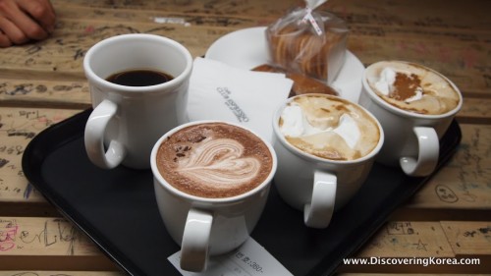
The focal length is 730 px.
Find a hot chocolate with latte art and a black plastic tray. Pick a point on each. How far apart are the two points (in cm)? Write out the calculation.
Hot chocolate with latte art: pixel (214, 160), depth ≈ 56.9 cm
Black plastic tray: pixel (146, 233), depth ≈ 58.4 cm
Difference across the image ≈ 8.1 cm
Depth difference = 58.4 − 56.9 = 1.5 cm
Straight-line distance = √(difference across the image² + depth difference²) = √(8.1² + 1.5²) = 8.2 cm
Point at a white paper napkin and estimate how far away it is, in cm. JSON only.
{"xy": [236, 95], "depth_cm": 70.6}
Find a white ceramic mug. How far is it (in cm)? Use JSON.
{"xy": [207, 213], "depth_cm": 52.7}
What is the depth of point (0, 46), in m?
0.80
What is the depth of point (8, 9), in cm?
80.5
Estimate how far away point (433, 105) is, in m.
0.65
